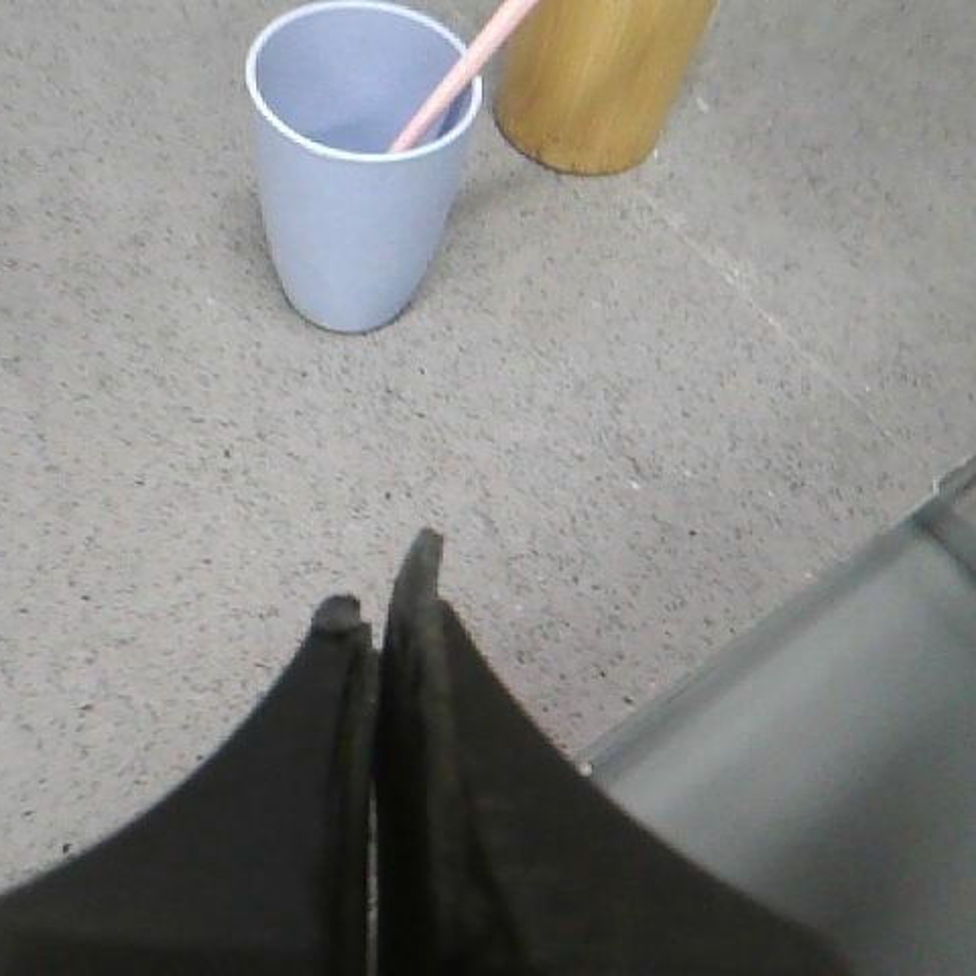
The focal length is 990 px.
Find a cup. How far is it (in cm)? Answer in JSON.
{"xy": [342, 72], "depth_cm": 36.6}
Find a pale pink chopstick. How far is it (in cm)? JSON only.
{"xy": [415, 131], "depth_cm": 34.1}
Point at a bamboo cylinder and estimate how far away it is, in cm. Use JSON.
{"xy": [594, 70], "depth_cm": 42.5}
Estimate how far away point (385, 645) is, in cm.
11.9
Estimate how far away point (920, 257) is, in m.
0.467
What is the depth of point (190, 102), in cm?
47.2
